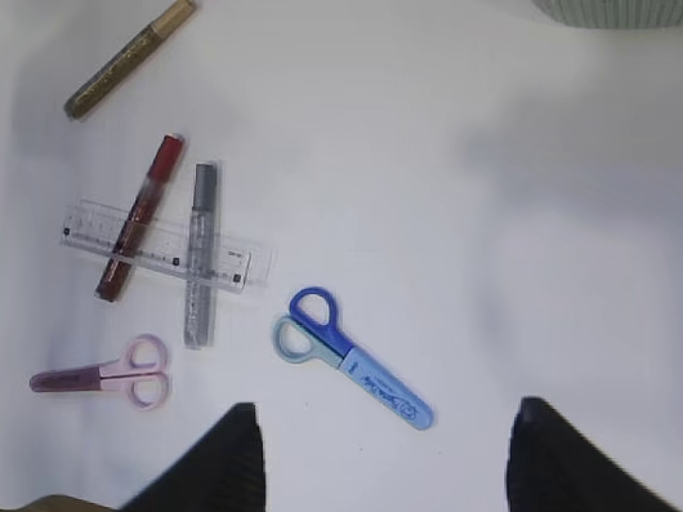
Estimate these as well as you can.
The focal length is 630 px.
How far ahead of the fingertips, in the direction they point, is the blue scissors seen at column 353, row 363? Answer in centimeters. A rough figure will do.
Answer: About 25 cm
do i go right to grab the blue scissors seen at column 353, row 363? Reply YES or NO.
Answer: NO
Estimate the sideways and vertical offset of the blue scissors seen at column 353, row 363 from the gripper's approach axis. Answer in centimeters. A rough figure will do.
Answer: Left by 1 cm and down by 14 cm
